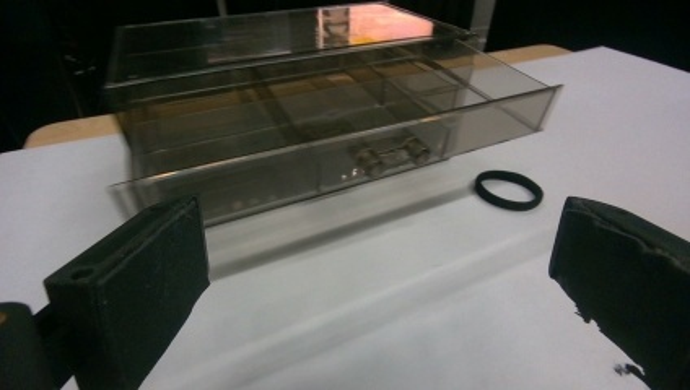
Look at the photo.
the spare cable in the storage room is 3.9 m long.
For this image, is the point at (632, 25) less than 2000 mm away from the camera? yep
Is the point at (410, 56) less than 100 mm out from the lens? nope
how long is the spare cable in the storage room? the spare cable is 3.9 m long.
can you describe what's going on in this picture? a see-through, smoky plastic box with an open drawer sits on a white surface, and a dark ring lies near it. two dark gripper fingers reach in from the left and right sides. the background is mostly dark.
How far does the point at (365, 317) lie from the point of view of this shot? about 197 mm
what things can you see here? clear plastic drawer box, dark ring, gripper fingers, white tabletop
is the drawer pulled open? yes, it's open
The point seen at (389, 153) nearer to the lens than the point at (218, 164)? nope
